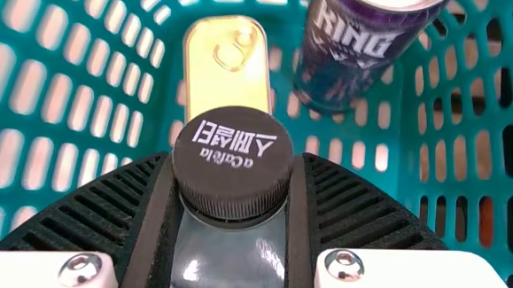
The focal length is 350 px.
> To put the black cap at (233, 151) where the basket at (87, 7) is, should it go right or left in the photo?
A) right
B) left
B
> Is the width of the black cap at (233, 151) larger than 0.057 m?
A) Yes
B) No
B
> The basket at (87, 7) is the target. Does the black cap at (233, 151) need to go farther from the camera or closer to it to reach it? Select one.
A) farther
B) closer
A
